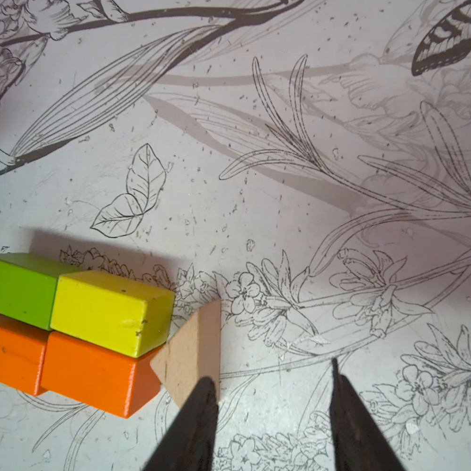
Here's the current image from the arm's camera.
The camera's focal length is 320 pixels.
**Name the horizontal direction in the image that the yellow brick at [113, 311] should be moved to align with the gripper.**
Right.

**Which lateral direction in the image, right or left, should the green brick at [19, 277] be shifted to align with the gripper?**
Right.

